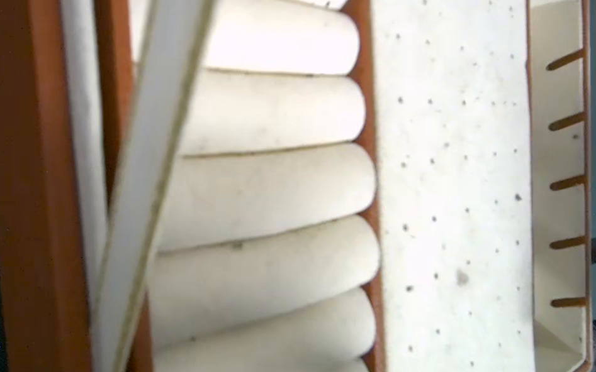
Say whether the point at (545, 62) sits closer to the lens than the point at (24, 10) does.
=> Nope
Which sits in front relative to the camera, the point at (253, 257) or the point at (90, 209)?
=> The point at (90, 209)
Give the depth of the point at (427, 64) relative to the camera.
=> 144 mm
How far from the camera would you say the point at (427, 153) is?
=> 145 mm
